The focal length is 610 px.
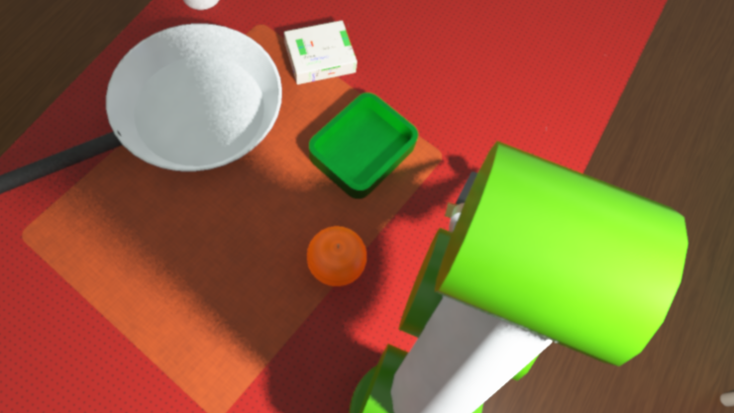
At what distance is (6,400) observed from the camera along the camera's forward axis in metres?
0.70

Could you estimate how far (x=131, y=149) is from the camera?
0.79 m

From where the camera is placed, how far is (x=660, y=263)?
30.5 centimetres

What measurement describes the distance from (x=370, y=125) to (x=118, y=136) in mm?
350

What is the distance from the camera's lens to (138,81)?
86.7 centimetres

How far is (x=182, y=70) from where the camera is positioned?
0.89m

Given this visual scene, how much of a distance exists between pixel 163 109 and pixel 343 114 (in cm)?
26.0

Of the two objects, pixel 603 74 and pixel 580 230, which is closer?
pixel 580 230

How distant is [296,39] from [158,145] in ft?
0.84

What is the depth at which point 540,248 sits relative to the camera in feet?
1.01

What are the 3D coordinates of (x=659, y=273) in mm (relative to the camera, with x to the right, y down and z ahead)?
(142, 33, 304)

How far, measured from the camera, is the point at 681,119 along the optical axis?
173.8 centimetres

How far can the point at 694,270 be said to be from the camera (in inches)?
61.58

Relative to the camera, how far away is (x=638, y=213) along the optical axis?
319 mm

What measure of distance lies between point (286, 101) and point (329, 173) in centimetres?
14.1

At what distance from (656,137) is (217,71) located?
1.30 m

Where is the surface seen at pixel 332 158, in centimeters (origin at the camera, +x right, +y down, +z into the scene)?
(-5.0, -6.8, 85.9)

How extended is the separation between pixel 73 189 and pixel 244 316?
0.29m

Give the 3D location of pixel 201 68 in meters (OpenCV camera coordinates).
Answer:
(-0.248, -0.206, 0.896)
